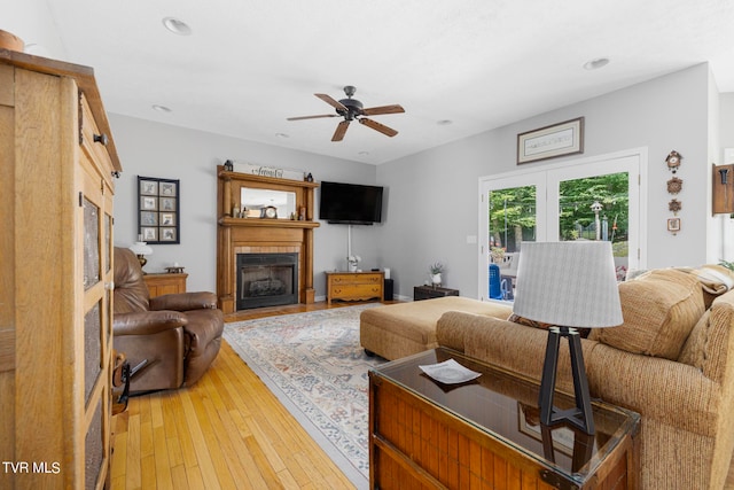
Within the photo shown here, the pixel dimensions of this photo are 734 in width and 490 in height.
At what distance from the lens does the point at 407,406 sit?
4.10 feet

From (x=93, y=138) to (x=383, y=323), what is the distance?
2339mm

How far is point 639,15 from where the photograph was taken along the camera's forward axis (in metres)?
2.35

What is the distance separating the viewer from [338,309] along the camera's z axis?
17.5ft

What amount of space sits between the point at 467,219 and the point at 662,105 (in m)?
2.54

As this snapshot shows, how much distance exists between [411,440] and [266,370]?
195cm

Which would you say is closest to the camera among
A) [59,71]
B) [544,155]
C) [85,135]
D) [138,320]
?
[59,71]

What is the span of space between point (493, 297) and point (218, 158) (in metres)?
4.69

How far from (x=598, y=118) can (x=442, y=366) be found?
3.73 meters

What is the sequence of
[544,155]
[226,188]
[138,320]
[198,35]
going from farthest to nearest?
[226,188] > [544,155] > [198,35] > [138,320]

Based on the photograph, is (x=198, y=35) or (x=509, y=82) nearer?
(x=198, y=35)

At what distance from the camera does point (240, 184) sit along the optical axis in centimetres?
526

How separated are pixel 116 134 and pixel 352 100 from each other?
3321 millimetres

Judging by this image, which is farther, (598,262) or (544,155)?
(544,155)

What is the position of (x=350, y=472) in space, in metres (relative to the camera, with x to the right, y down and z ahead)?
(-0.08, 1.12, 1.61)

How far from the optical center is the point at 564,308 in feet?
3.16

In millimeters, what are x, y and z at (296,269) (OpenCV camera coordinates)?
(-1243, 424, 5773)

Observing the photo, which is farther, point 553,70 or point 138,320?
point 553,70

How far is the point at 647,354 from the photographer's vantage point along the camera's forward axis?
114cm

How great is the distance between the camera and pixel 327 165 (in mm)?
6270

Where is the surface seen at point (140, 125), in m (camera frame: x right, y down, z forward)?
(-3.11, -1.64, 4.50)

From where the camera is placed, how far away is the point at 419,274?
6008 mm

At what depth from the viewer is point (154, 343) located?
2285 millimetres
